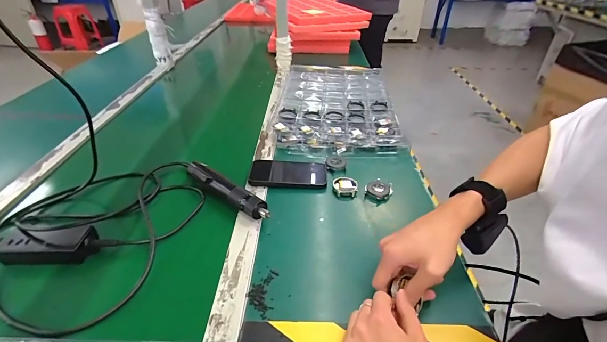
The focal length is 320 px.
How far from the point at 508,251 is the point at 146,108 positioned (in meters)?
1.20

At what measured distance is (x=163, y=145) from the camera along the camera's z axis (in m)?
1.24

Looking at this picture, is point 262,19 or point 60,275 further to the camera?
point 262,19

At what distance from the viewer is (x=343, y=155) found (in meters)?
0.68

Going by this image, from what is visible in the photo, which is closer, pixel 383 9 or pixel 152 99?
pixel 152 99

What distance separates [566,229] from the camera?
309 millimetres

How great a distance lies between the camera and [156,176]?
63.1 centimetres

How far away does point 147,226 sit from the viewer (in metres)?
0.50

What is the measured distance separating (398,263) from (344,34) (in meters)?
1.12

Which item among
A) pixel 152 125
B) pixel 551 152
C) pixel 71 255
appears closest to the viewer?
pixel 551 152

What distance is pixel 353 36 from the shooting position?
4.237 ft

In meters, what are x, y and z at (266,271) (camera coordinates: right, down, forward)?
(-0.051, 0.140, 0.442)

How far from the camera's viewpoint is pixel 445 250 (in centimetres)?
37.0

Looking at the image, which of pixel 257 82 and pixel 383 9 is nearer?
pixel 257 82

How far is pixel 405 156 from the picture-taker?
2.258 ft

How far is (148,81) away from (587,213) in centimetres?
110.4

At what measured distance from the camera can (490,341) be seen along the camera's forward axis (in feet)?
1.20

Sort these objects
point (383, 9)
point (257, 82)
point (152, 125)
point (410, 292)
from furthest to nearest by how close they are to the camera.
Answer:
point (383, 9) > point (152, 125) > point (257, 82) > point (410, 292)

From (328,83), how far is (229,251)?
642 mm

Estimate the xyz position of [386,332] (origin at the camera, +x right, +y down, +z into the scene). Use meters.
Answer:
(0.082, 0.159, 0.315)

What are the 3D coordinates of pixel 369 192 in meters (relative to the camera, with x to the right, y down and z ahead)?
(0.119, 0.039, 0.572)

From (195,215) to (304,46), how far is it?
97.0 cm

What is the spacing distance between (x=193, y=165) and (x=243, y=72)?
56.7 centimetres
